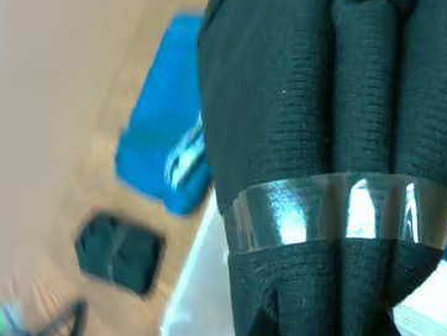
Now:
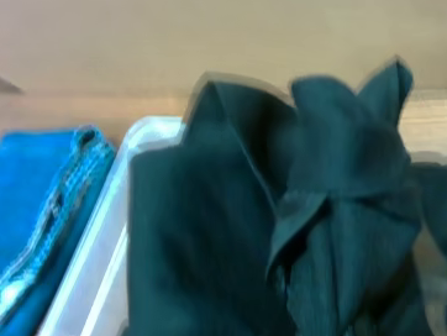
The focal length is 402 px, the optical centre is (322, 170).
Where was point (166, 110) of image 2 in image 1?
out of view
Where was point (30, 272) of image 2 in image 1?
[199, 143]
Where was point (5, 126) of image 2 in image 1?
[176, 6]
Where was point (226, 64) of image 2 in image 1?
out of view
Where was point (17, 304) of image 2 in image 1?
[192, 169]
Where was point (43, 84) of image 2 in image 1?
out of view
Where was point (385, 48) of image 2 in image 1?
out of view
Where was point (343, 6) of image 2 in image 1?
out of view
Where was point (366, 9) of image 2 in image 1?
out of view
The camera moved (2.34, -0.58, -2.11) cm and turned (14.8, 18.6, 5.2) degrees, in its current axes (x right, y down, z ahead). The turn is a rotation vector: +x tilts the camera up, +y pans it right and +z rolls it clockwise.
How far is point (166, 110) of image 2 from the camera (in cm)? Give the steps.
Same point in image 1: out of view, so can't triangulate
Depth by eye ≈ 65.2 cm
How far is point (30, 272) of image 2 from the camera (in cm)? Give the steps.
Same point in image 1: (199, 143)
Lens distortion: small
With the camera's turn undone = (199, 143) rotated by (-14.8, -18.6, -5.2) degrees = (31, 274)
Shift in y = 274 - 272 = 2 px, too small to triangulate
Depth by eye ≈ 51.1 cm
